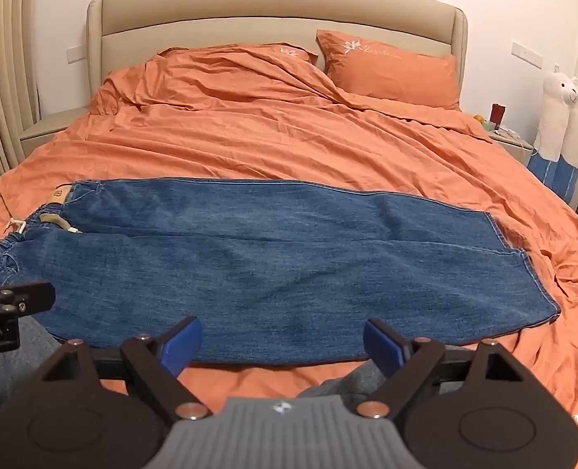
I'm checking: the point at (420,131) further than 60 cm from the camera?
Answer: yep
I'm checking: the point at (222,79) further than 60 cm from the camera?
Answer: yep
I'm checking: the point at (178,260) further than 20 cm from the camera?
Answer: yep
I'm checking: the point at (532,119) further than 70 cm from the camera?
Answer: yep
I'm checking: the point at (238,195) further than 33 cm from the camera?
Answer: yep
